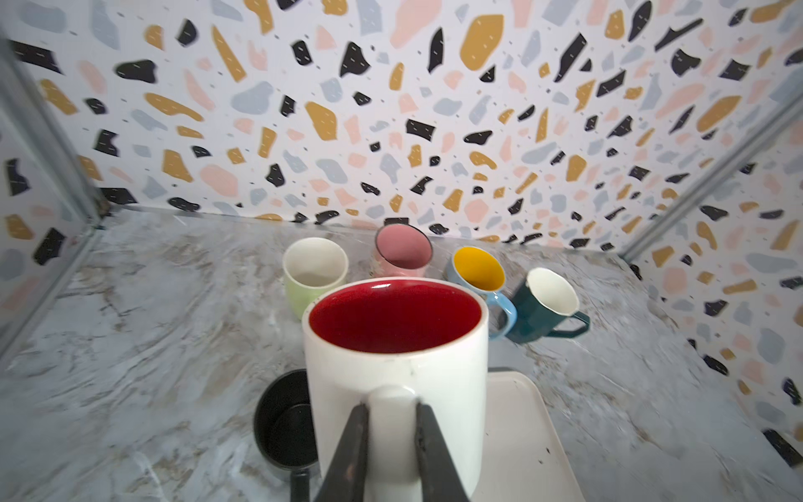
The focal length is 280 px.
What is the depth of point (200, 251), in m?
0.455
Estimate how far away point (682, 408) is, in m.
0.498
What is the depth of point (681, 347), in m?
0.598
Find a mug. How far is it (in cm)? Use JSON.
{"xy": [389, 363], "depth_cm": 9.3}
